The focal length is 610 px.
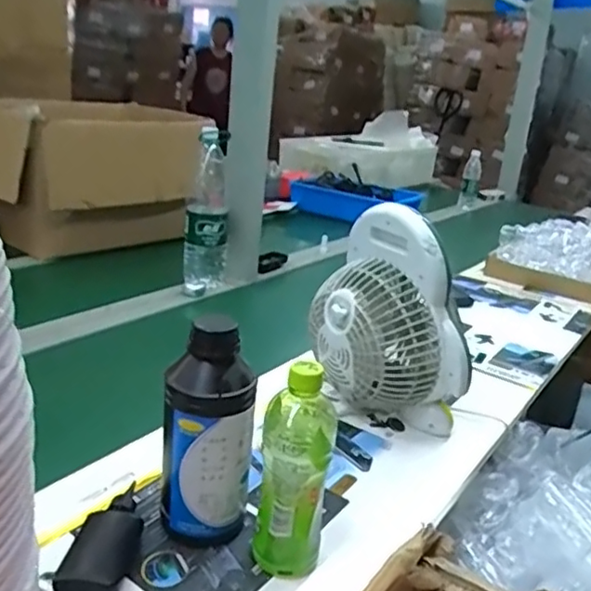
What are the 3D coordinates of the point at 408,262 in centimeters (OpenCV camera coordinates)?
(14.1, -4.1, 76.3)

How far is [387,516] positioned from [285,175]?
1.62m

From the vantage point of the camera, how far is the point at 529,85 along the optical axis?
8.514 feet

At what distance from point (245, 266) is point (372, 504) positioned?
2.465 ft

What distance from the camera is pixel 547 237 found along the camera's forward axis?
1593mm

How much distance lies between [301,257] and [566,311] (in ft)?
2.08

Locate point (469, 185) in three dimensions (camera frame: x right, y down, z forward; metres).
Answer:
(0.672, -0.425, 2.361)

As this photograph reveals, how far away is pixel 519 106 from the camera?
2.65m

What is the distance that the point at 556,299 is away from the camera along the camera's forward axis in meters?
1.43

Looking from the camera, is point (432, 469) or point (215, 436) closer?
point (215, 436)

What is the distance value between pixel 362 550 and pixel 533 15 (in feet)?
8.14

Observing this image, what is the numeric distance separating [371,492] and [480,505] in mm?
193

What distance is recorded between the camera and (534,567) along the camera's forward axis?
739 millimetres

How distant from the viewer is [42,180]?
1.23m

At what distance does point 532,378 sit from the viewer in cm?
102.1

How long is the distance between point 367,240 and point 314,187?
4.262ft

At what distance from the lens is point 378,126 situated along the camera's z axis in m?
2.66

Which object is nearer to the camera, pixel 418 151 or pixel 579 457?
pixel 579 457

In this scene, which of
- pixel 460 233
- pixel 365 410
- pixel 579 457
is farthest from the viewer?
pixel 460 233

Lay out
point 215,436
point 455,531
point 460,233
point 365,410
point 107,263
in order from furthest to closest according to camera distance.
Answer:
point 460,233 > point 107,263 > point 365,410 > point 455,531 > point 215,436

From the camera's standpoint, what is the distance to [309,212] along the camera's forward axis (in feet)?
6.92

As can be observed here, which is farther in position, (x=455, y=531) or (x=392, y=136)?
(x=392, y=136)

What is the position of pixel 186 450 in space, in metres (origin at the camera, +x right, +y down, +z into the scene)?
(-0.100, 0.142, 0.562)
